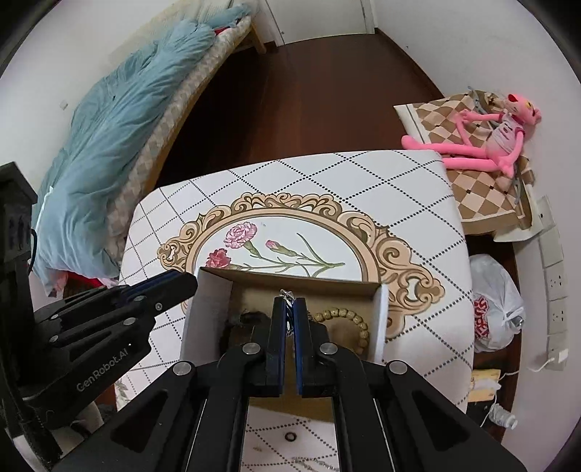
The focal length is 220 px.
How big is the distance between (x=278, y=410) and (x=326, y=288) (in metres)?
0.121

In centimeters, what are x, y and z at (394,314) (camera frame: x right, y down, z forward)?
(11.2, 7.2, 21.0)

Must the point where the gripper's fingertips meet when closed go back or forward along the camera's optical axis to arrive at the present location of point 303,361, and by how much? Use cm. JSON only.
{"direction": "back", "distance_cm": 5.7}

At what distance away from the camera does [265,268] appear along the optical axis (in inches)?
10.69

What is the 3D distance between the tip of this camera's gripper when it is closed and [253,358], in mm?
60

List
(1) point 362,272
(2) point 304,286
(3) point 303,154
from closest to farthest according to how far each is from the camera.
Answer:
1. (2) point 304,286
2. (1) point 362,272
3. (3) point 303,154

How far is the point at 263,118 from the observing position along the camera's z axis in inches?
41.43

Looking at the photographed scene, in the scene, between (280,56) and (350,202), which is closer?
(350,202)

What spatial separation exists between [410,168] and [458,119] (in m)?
0.490

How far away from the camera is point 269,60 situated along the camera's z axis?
1361mm

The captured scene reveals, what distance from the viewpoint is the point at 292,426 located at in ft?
0.642

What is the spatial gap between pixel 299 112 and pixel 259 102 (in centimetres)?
31.8

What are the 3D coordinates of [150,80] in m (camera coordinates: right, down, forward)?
(-0.475, -0.573, 0.495)

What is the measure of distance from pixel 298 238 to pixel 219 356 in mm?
174

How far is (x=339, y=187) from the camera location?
0.915 feet

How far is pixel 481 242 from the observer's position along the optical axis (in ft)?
1.719

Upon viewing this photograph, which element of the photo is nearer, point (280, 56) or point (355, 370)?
point (355, 370)

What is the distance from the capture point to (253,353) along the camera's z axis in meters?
0.074

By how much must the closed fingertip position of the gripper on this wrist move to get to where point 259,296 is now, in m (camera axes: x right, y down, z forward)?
(-0.036, 0.022, 0.129)

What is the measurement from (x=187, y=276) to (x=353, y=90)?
126.0cm

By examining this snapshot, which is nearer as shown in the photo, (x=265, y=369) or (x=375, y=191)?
(x=265, y=369)

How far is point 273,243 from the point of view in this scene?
11.00 inches

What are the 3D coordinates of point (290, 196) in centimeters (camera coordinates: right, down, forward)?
(0.2, -6.7, 29.5)

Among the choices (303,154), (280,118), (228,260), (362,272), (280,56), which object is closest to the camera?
(362,272)

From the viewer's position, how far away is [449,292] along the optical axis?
0.197m

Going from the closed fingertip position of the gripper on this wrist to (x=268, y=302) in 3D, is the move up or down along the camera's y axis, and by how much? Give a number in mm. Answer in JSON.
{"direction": "down", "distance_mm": 27}

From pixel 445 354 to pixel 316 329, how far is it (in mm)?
193
